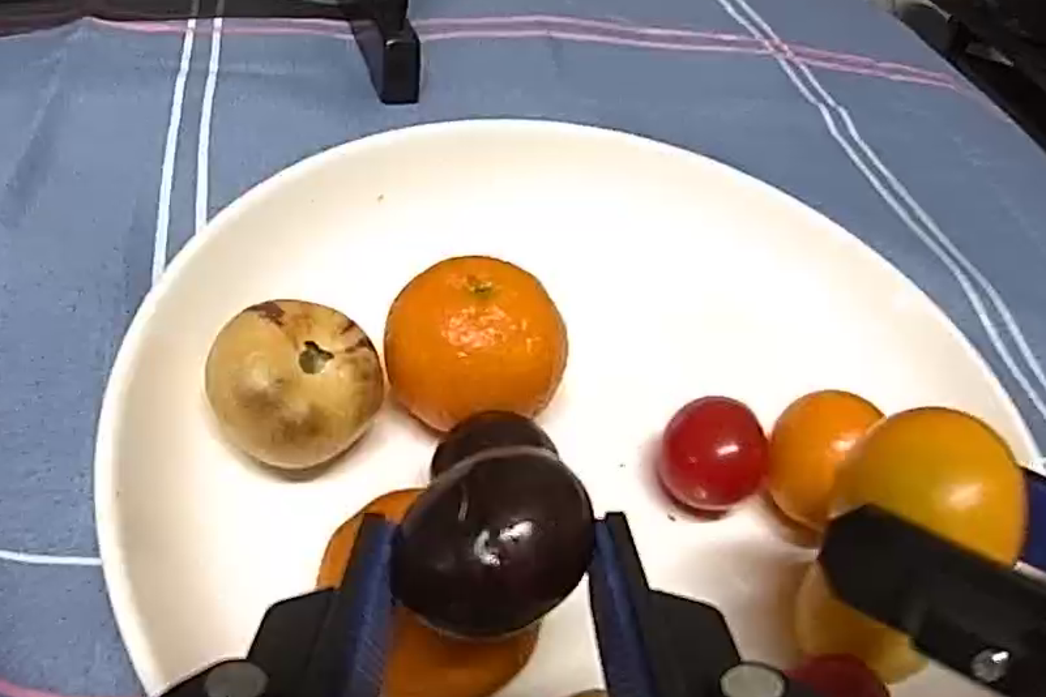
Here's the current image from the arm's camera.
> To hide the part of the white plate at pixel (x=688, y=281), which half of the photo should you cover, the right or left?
right
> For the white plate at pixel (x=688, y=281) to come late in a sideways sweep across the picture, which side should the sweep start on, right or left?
left
